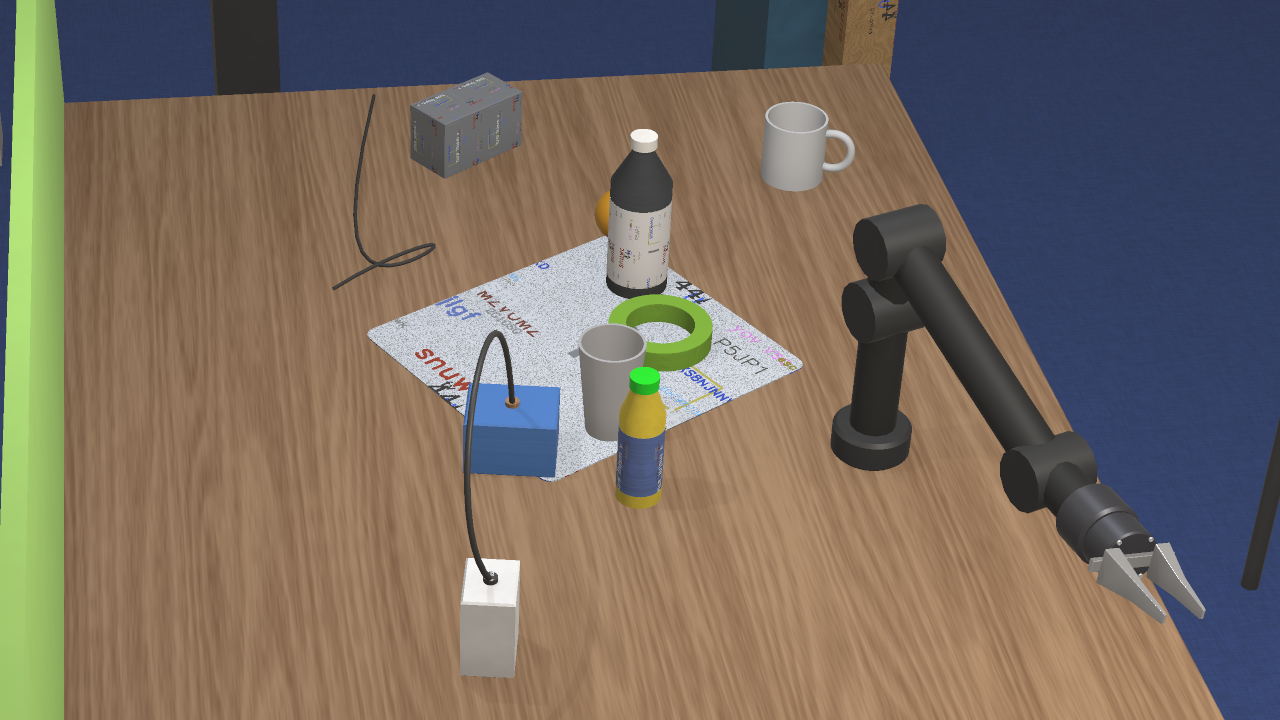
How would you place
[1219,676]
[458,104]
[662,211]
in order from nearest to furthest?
[662,211]
[458,104]
[1219,676]

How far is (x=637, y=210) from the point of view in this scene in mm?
2848

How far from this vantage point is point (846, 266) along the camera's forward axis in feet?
9.826

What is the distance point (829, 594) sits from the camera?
2.515m

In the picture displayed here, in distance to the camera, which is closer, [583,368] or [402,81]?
[583,368]

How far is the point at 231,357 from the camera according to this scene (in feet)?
9.161

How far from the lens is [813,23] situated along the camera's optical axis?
14.572 ft

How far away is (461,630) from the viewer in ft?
7.742

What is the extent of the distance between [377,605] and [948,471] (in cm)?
62.1

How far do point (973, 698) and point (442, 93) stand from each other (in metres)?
1.111

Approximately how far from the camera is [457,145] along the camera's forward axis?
3.101 metres

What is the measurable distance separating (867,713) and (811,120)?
98.3 centimetres

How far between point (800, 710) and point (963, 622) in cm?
21.0

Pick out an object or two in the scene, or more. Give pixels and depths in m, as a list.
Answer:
- mug (799,146): 3.090 m

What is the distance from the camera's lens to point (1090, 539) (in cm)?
235.9

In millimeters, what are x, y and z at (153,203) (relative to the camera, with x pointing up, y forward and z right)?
(184, 3038, -572)

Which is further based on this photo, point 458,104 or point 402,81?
point 402,81

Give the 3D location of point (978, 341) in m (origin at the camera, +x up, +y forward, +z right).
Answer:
(0.018, 2.492, 0.326)
